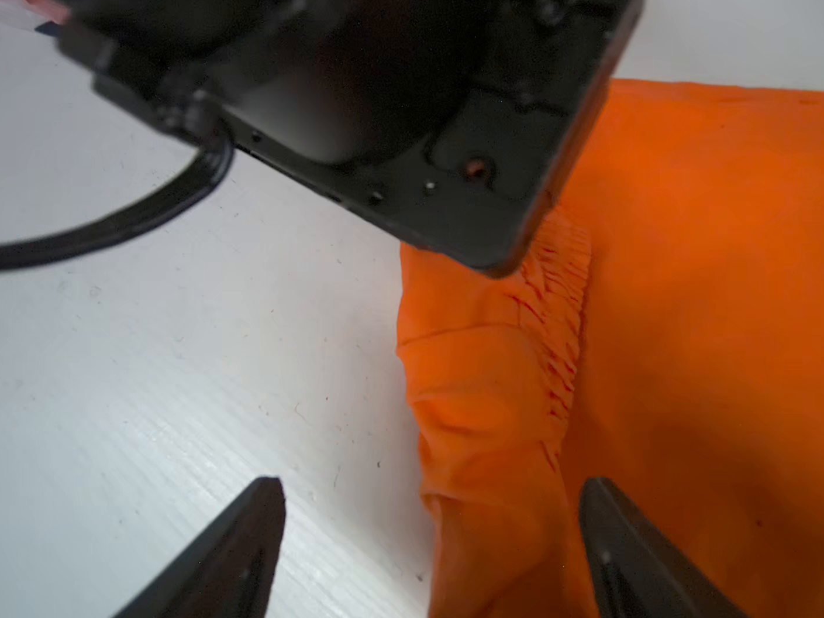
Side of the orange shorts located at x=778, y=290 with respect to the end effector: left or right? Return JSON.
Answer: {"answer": "right"}
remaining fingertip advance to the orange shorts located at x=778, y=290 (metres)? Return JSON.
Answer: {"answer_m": 0.102}
